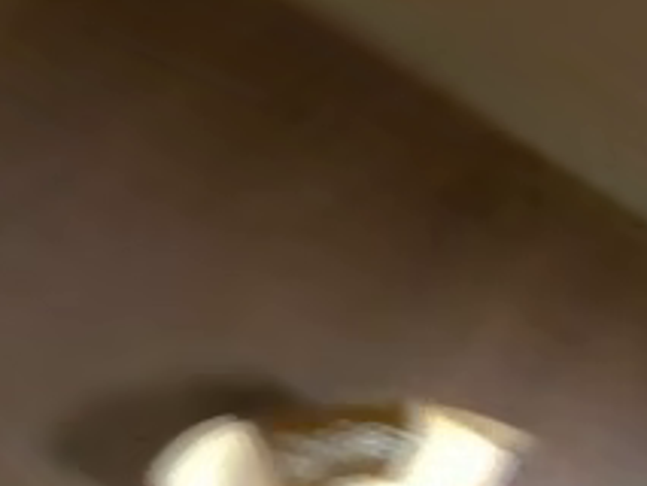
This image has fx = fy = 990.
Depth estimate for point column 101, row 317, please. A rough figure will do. about 19 in
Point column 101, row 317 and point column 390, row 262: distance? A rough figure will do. about 6 in
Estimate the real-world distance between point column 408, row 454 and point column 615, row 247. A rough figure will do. about 8 in
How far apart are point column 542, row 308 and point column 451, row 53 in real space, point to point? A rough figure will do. about 5 in
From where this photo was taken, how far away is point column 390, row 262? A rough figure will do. about 21 in
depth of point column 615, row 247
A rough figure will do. about 22 in
